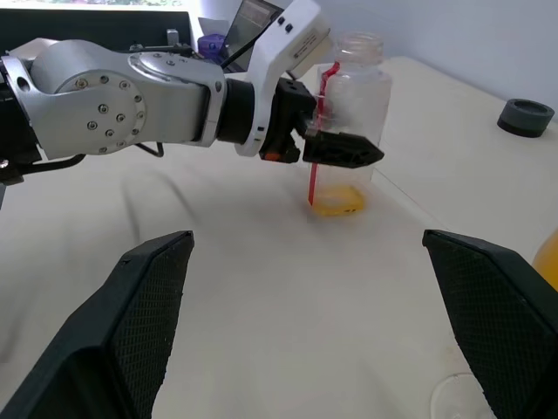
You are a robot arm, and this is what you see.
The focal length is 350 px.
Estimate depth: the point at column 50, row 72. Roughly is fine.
8 in, roughly.

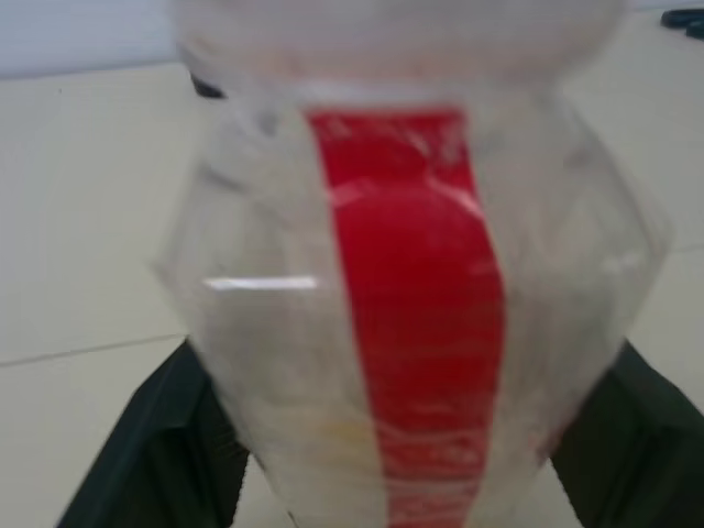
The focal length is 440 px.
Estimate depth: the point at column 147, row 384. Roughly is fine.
3 in, roughly.

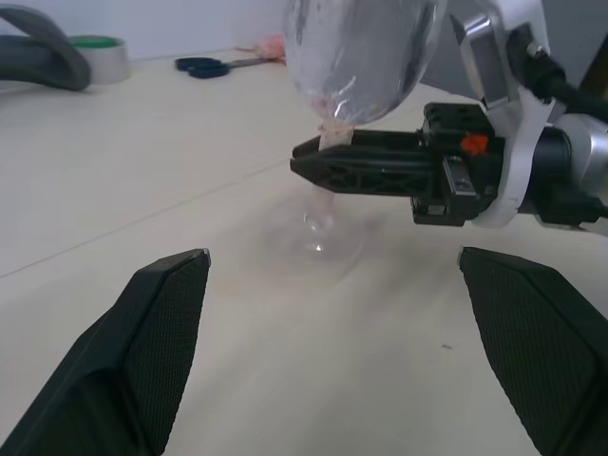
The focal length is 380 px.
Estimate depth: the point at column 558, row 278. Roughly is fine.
3 in, roughly.

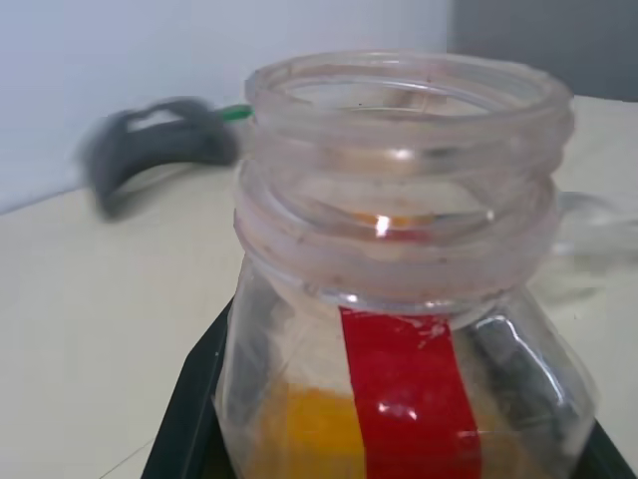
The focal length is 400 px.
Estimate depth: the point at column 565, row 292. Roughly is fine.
10 in, roughly.

